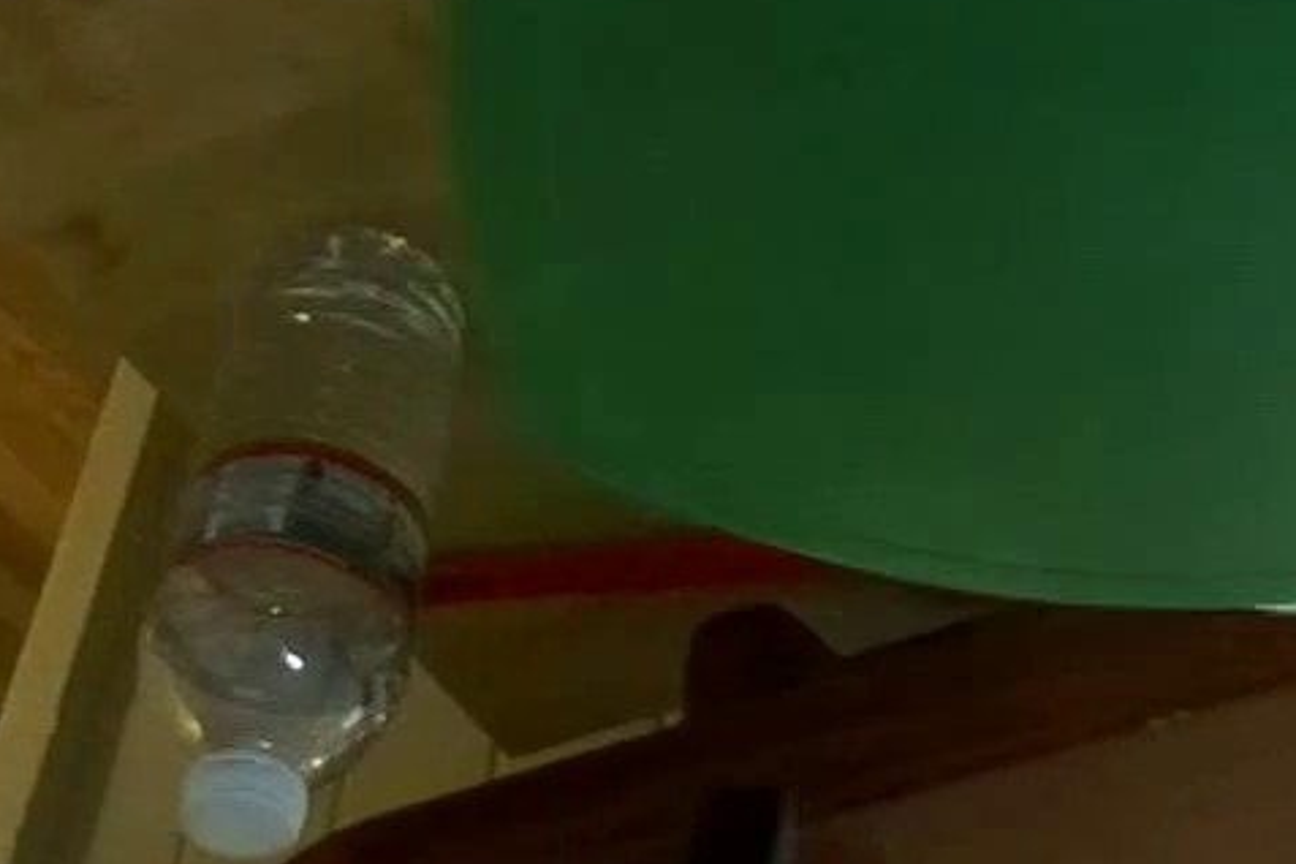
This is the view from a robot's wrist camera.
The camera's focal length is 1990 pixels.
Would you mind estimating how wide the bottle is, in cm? 5.8
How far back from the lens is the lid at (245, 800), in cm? 46.9
